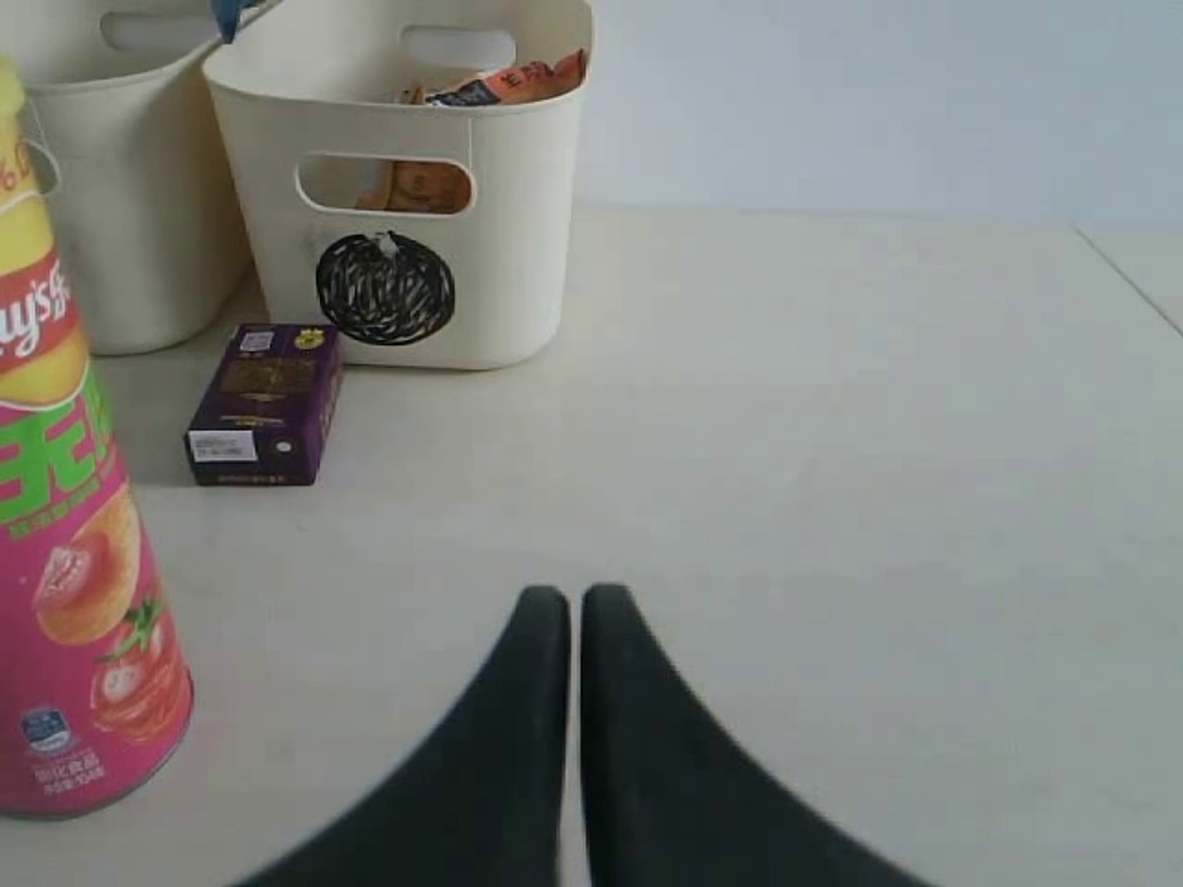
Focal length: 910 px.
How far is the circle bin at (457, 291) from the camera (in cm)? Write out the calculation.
Real span ≈ 15.4 cm
Edge pixels: (237, 184), (572, 184)
Apparent span = 572 − 237 = 335 px
Depth = focal length × real span ÷ apparent span = 910 × 15.4 ÷ 335 = 41.8 cm
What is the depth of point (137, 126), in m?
0.412
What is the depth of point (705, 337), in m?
0.514
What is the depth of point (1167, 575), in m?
0.374
